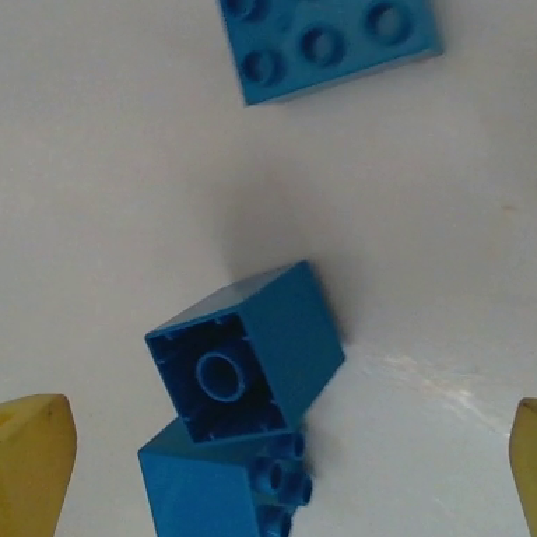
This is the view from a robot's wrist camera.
> In pixel coordinates with the origin at the top-left and y increasing downward, which has the larger y value: the flat brick at (327, 0) or the cube at (246, 353)?
[a] the cube [b] the flat brick
[a]
> Printed on a clear overhead transparency and flipped over, which side of the cube at (246, 353) would the flat brick at (327, 0) show up on, left or right?
[a] left [b] right
[a]
> Is the flat brick at (327, 0)'s pixel column index in the image higher than the cube at (246, 353)'s?
[a] yes [b] no
[a]
